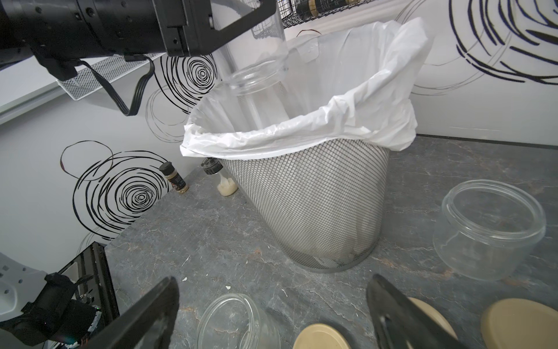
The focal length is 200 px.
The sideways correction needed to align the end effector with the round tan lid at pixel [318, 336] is 6.1 cm to the right.
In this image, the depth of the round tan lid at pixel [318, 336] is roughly 26.7 cm.
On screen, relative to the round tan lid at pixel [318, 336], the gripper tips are higher.
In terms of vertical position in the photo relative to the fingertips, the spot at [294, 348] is further down.
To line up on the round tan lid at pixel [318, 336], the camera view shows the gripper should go down.
